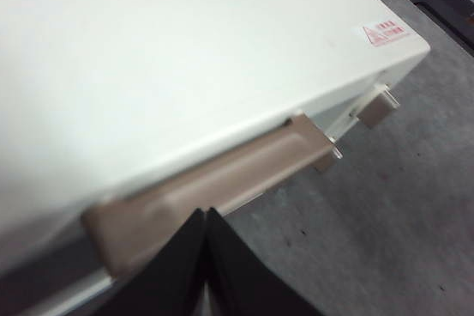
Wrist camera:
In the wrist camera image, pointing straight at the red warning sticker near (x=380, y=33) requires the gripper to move up.
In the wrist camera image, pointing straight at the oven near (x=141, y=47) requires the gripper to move up.
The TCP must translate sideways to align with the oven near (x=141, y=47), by 3 centimeters left.
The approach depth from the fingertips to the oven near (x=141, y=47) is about 9 centimeters.
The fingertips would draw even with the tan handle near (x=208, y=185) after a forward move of 5 centimeters.
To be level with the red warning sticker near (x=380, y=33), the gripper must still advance 18 centimeters.
